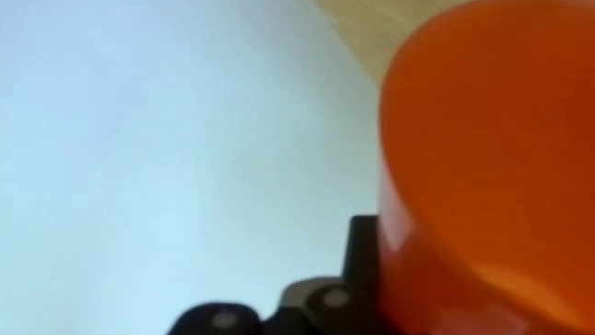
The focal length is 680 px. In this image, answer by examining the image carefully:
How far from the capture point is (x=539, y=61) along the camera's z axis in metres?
0.129

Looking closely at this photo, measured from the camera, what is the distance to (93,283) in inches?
18.99

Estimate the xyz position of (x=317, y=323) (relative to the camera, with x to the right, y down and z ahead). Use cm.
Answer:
(0.4, 2.6, 11.4)

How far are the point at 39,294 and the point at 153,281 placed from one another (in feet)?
0.240

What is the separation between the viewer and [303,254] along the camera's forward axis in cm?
46.9

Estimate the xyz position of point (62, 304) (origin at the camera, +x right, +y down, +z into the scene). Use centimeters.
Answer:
(-15.8, 9.4, 48.8)

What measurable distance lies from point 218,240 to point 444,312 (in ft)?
1.216

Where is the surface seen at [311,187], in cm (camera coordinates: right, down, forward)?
(1.0, 1.3, 44.8)

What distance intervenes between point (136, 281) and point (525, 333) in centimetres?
41.7

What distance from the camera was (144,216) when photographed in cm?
45.6

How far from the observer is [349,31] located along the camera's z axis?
25.9cm

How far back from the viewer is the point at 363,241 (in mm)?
142

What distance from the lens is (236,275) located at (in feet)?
1.577

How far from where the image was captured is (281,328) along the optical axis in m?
0.120

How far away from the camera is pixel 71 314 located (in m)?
0.494

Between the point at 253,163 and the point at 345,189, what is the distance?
62 mm

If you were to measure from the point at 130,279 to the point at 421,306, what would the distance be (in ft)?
1.304
